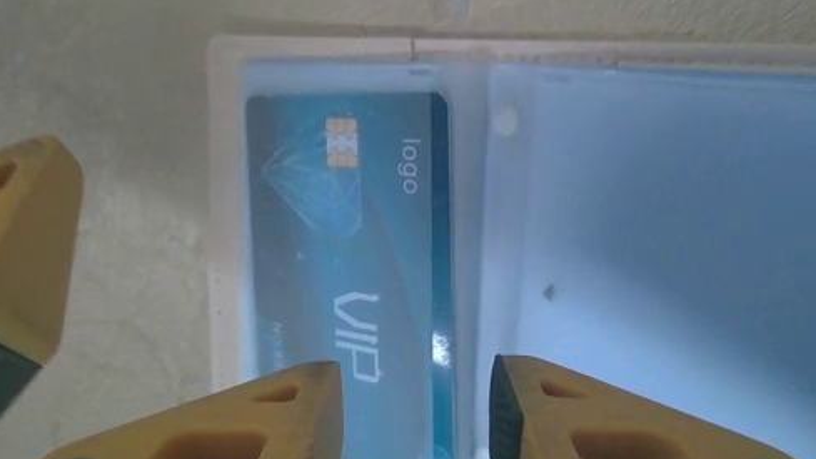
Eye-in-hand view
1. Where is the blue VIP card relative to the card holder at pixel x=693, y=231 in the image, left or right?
Left
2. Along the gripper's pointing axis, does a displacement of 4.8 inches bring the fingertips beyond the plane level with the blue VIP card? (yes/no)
Yes
